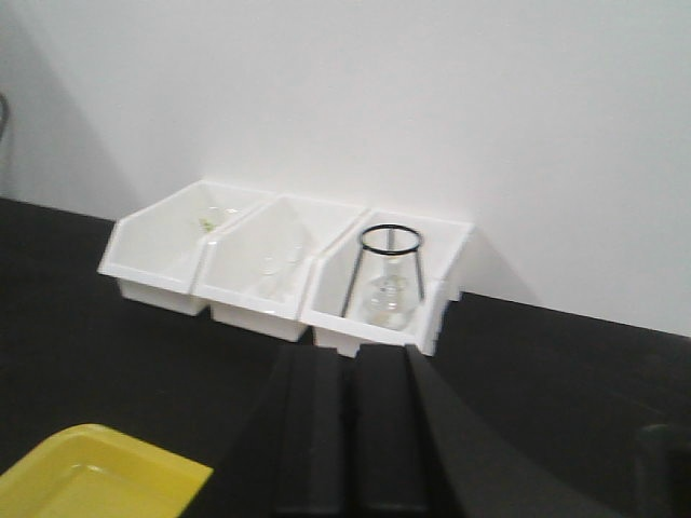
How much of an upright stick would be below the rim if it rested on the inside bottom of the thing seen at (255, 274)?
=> 10 cm.
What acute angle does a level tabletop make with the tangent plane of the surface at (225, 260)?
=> 86°.
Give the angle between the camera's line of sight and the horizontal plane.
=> 29°.
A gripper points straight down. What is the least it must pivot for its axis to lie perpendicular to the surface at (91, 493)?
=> 1°.
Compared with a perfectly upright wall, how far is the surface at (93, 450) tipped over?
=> 11°.
